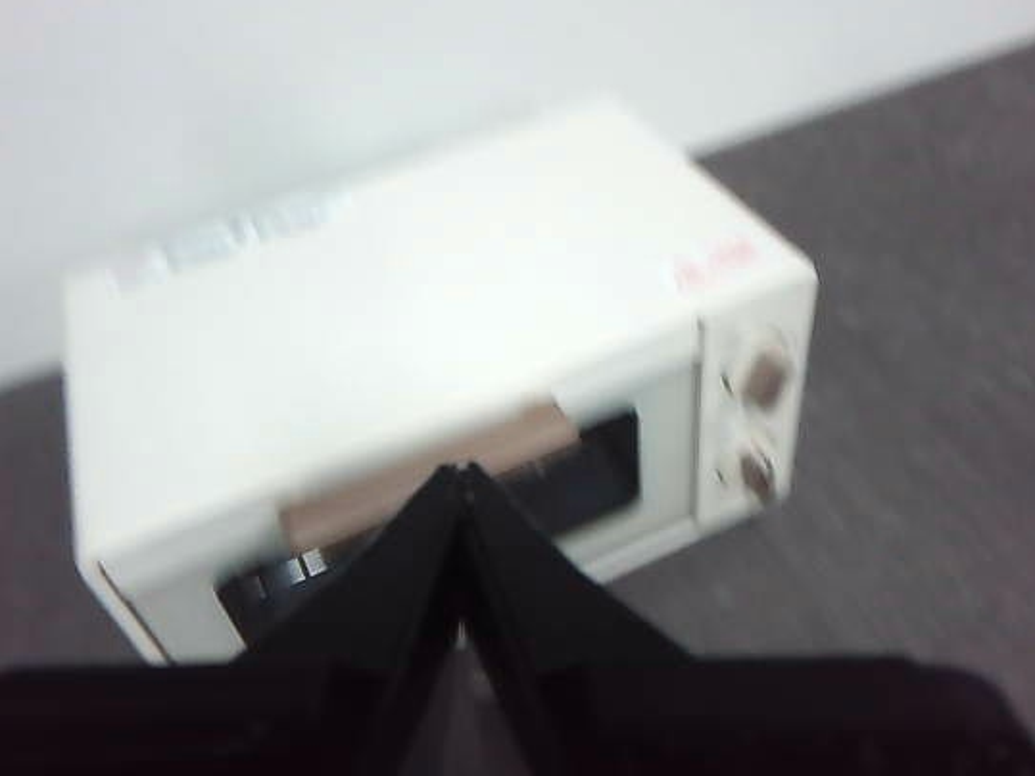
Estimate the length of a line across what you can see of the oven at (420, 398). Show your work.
True size ≈ 35.4 cm
Opposite edges: (74, 512), (815, 269)
Apparent size = sqrt((815 - 74)^2 + (512 - 269)^2) = 780 px
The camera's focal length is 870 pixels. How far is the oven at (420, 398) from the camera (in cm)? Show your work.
Distance from the camera = focal length * true size / apparent size = 870 * 35.4 / 780 = 39.5 cm
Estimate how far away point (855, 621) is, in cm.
50.3
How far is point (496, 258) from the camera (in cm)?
45.5
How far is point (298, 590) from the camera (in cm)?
42.5
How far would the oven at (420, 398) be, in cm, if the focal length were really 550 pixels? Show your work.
Distance from the camera = focal length * true size / apparent size = 550 * 35.4 / 780 = 25.0 cm
